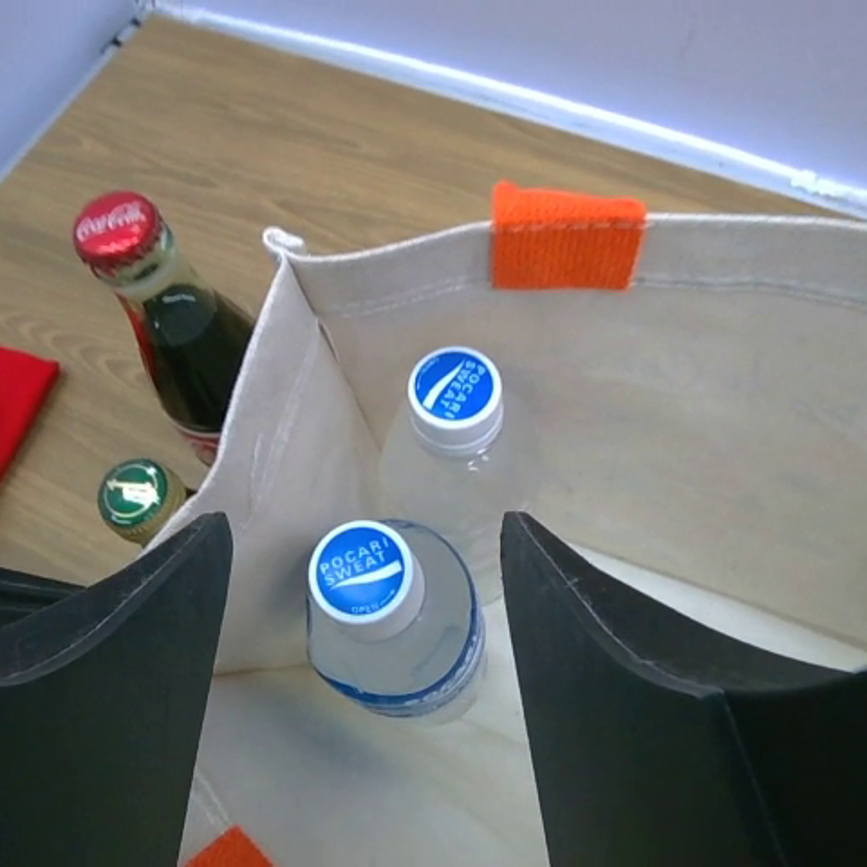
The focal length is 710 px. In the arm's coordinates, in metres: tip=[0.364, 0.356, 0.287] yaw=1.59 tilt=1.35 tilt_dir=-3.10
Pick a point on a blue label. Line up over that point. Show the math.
Blue label: at (452, 383)
Going straight down, the gripper lands at: (390, 591)
Offset right in the picture ≈ 0.019 m
Offset up in the picture ≈ 0.067 m
Picture right, in the arm's axes = (cos(yaw), sin(yaw)) = (cos(1.59), sin(1.59)) = (-0.019, 1.000)
Picture up, in the arm's axes = (-sin(yaw), cos(yaw)) = (-1.000, -0.019)
Move = offset right × picture right + offset up × picture up = 0.019 × (-0.019, 1.000) + 0.067 × (-1.000, -0.019) = (-0.067, 0.018) m
New position = tip + move = (0.364, 0.356) + (-0.067, 0.018) = (0.297, 0.374) m
Distance to move = √((-0.067)² + 0.018²) = 0.069 m
Lined up before the move (within 0.02 m)? 0.069 ≥ 0.02, so no
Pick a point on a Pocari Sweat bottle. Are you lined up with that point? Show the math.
Pocari Sweat bottle: at (396, 633)
Going straight down, the gripper lands at: (390, 591)
Offset right in the picture ≈ 0.000 m
Offset up in the picture ≈ -0.008 m
Picture right, in the arm's axes = (cos(yaw), sin(yaw)) = (cos(1.59), sin(1.59)) = (-0.019, 1.000)
Picture up, in the arm's axes = (-sin(yaw), cos(yaw)) = (-1.000, -0.019)
Move = offset right × picture right + offset up × picture up = 0.000 × (-0.019, 1.000) + (-0.008) × (-1.000, -0.019) = (0.008, 0.000) m
New position = tip + move = (0.364, 0.356) + (0.008, 0.000) = (0.372, 0.356) m
Distance to move = √(0.008² + 0.000²) = 0.008 m
Lined up (within 0.02 m)? 0.008 < 0.02, so yes
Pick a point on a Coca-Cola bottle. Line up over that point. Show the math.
Coca-Cola bottle: at (192, 333)
Going straight down, the gripper lands at: (390, 591)
Offset right in the picture ≈ -0.073 m
Offset up in the picture ≈ 0.100 m
Picture right, in the arm's axes = (cos(yaw), sin(yaw)) = (cos(1.59), sin(1.59)) = (-0.019, 1.000)
Picture up, in the arm's axes = (-sin(yaw), cos(yaw)) = (-1.000, -0.019)
Move = offset right × picture right + offset up × picture up = -0.073 × (-0.019, 1.000) + 0.100 × (-1.000, -0.019) = (-0.099, -0.075) m
New position = tip + move = (0.364, 0.356) + (-0.099, -0.075) = (0.265, 0.281) m
Distance to move = √((-0.099)² + (-0.075)²) = 0.124 m
Lined up before the move (within 0.02 m)? 0.124 ≥ 0.02, so no
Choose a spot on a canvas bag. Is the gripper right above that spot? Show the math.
Canvas bag: at (745, 416)
Going straight down, the gripper lands at: (390, 591)
Offset right in the picture ≈ 0.126 m
Offset up in the picture ≈ 0.075 m
Picture right, in the arm's axes = (cos(yaw), sin(yaw)) = (cos(1.59), sin(1.59)) = (-0.019, 1.000)
Picture up, in the arm's axes = (-sin(yaw), cos(yaw)) = (-1.000, -0.019)
Move = offset right × picture right + offset up × picture up = 0.126 × (-0.019, 1.000) + 0.075 × (-1.000, -0.019) = (-0.077, 0.125) m
New position = tip + move = (0.364, 0.356) + (-0.077, 0.125) = (0.287, 0.481) m
Distance to move = √((-0.077)² + 0.125²) = 0.147 m
Lined up (within 0.02 m)? 0.147 ≥ 0.02, so no
